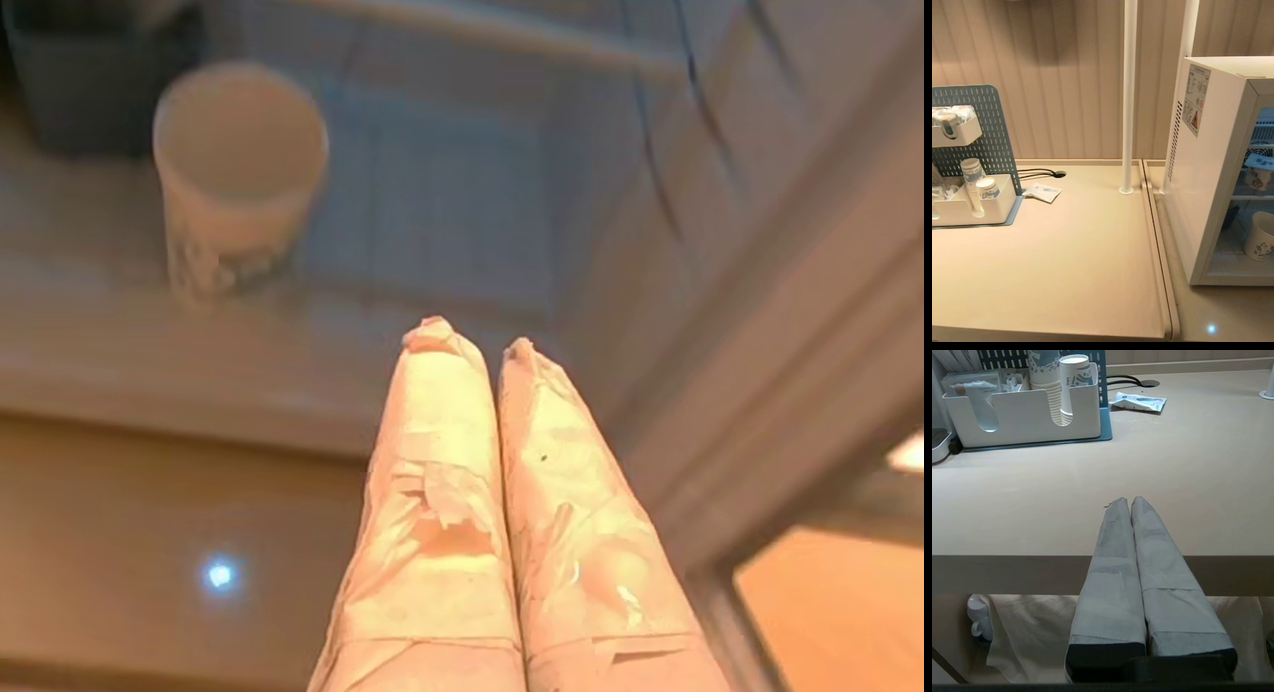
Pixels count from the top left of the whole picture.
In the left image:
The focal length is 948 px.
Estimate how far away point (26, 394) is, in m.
0.42
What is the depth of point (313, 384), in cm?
44.4
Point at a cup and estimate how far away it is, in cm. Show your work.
Location: (236, 173)
Edges: (230, 62), (255, 280)
Size in pixels = √((255 - 230)² + (280 - 62)²) = 219 px
Actual size ≈ 8.7 cm
Depth = focal length · actual size / size in pixels = 948 · 8.7 / 219 = 37.7 cm
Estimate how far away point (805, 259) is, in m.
0.29
